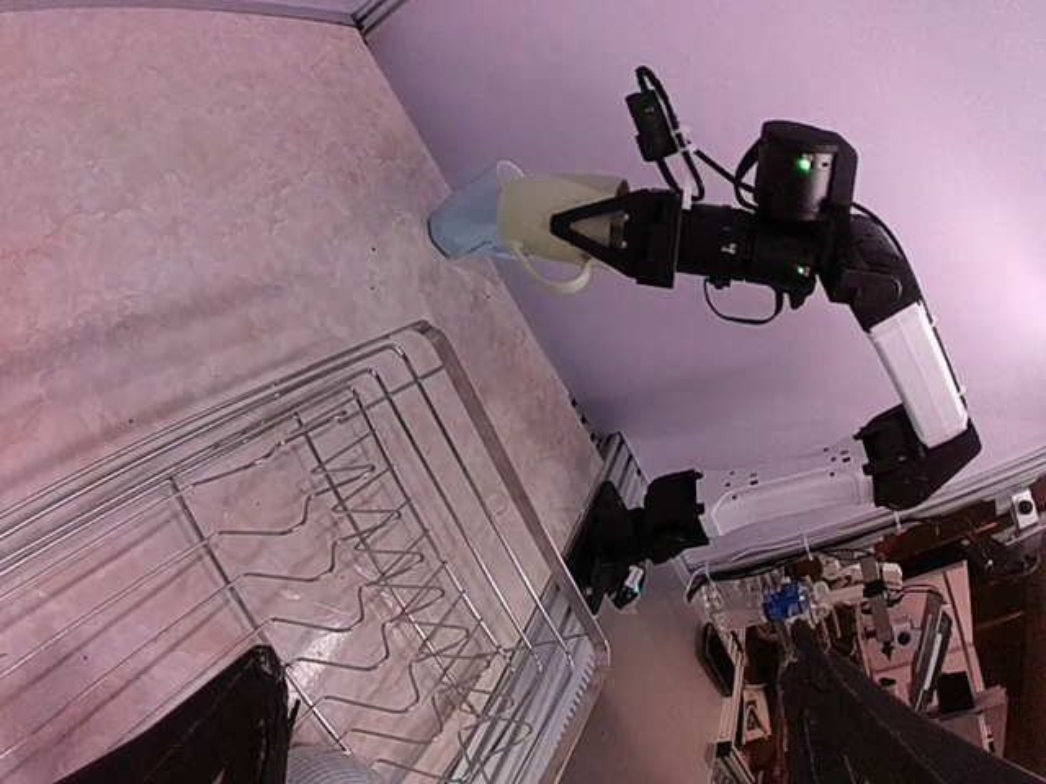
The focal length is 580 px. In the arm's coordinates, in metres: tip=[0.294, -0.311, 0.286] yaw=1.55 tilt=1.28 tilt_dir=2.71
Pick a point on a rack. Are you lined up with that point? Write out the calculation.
Rack: at (339, 518)
Going straight down, the gripper lands at: (118, 677)
Error right in the picture ≈ 0.135 m
Error up in the picture ≈ 0.150 m
Picture right, in the arm's axes = (cos(yaw), sin(yaw)) = (cos(1.55), sin(1.55)) = (0.021, 1.000)
Picture up, in the arm's axes = (-sin(yaw), cos(yaw)) = (-1.000, 0.021)
Move = error right · picture right + error up · picture up = 0.135 · (0.021, 1.000) + 0.150 · (-1.000, 0.021) = (-0.147, 0.138) m
New position = tip + move = (0.294, -0.311) + (-0.147, 0.138) = (0.147, -0.173) m
Length of the move = √((-0.147)² + 0.138²) = 0.202 m
Lined up (within 0.02 m)? 0.202 ≥ 0.02, so no
